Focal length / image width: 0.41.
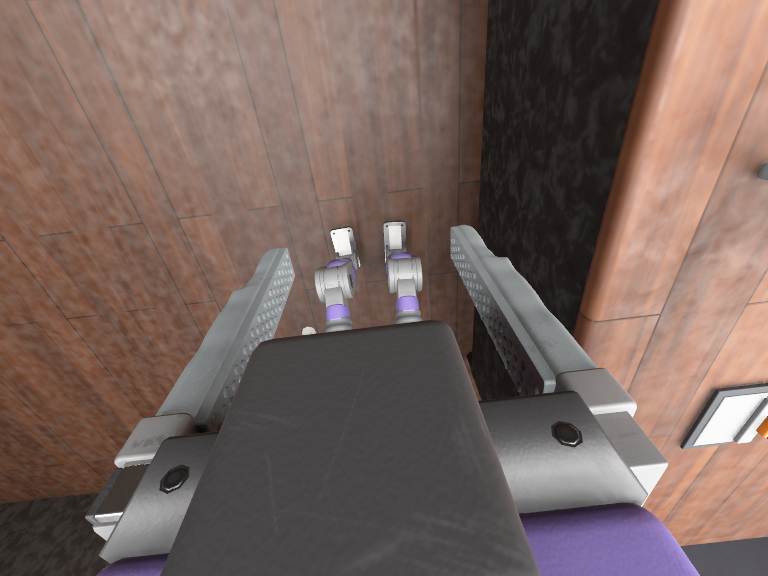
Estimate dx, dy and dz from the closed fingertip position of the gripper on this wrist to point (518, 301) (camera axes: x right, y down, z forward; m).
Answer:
(0.049, 0.023, -0.063)

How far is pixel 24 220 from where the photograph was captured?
1.19 metres

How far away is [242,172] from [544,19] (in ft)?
3.13

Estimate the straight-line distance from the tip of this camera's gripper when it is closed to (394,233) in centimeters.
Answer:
110.4

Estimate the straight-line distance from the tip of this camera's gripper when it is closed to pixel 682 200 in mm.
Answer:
456

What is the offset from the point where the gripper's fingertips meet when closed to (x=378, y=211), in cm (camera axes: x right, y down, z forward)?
(-1.4, -27.0, 107.2)

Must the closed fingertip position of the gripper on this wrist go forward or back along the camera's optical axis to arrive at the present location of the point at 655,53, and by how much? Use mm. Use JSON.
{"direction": "forward", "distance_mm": 170}

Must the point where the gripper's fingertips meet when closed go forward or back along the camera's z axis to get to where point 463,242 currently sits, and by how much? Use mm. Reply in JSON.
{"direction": "back", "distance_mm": 22}

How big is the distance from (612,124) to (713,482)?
0.91 m

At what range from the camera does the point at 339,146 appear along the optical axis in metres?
1.11

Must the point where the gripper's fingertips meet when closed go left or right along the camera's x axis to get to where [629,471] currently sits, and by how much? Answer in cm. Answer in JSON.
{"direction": "right", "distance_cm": 4.4}

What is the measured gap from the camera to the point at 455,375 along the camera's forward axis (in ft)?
0.14

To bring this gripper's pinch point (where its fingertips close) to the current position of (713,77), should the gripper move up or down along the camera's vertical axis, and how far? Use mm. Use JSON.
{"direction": "up", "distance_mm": 198}

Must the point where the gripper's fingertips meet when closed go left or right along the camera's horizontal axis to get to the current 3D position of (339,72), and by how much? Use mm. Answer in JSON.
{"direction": "left", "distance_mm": 129}

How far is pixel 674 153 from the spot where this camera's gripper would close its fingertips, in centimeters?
42.1

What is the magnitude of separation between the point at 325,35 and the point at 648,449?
1193 millimetres

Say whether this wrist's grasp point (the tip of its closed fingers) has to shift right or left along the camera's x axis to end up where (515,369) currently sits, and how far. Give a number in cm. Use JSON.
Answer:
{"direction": "right", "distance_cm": 4.5}

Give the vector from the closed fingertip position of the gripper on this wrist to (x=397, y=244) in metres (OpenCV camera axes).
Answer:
(0.059, -0.148, 1.095)

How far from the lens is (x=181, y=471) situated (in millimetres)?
57

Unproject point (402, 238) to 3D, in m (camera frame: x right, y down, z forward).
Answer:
(0.072, -0.192, 1.277)
